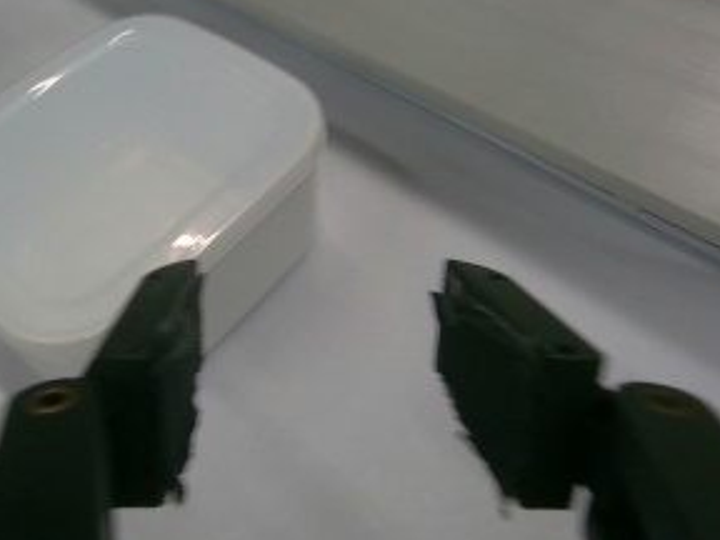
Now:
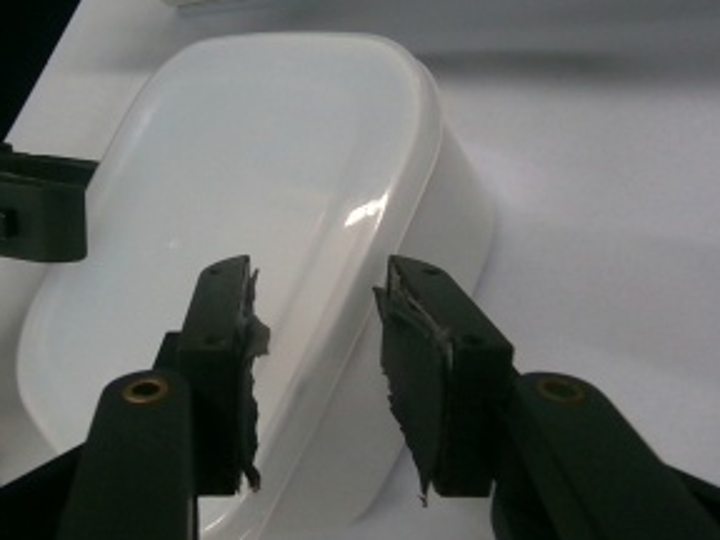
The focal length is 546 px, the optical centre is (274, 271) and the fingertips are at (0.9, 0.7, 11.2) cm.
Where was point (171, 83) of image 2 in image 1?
[128, 35]
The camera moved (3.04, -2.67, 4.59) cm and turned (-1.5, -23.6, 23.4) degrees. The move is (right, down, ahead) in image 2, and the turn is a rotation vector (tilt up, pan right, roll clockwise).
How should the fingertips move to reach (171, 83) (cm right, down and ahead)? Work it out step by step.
In image 1: (128, 35)
Lens distortion: small
Corrected for the turn = (128, 35) rotated by (1.5, 23.6, -23.4) degrees = (269, 62)
Shift in x = 269 - 171 = 98 px
Pixels from centre = 269 - 274 = -5 px
Depth = (focal length · move right - pixels from centre · move ahead) / shift = (546 · 3.04 - (-5) · 4.59) / 98 = (1659.84 - (-22.95)) / 98 = 1682.79 / 98 = 17.2 cm
Right of the camera = (x - centre x) · depth / focal length = (171 - 274) · 17.2 / 546 = -3.2 cm
Down from the camera = (y - centre y) · depth / focal length = (83 - 271) · 17.2 / 546 = -5.9 cm
From the fingertips = (right, down, depth) - fingertips = (-3.2, -5.9, 17.2) - (0.9, 0.7, 11.2) = (-4.1, -6.6, 6.0) cm
Between the fingers? no
